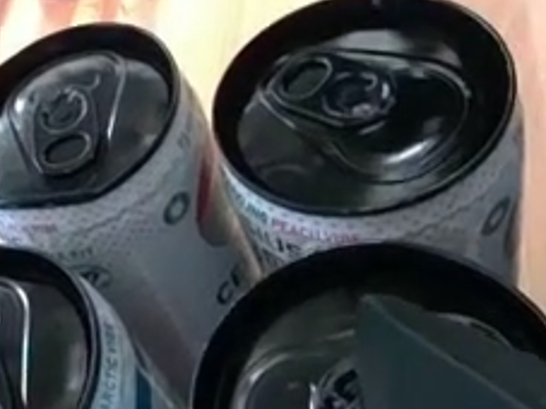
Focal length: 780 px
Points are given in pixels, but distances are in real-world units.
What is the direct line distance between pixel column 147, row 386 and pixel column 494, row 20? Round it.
~28 cm

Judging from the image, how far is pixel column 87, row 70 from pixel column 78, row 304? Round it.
~6 cm

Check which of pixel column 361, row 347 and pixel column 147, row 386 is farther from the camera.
Pixel column 147, row 386

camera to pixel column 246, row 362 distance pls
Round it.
~13 cm

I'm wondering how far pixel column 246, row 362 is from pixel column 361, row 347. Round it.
~2 cm

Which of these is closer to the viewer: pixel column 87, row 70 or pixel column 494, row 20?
Pixel column 87, row 70

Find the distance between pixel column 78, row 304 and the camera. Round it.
~14 cm

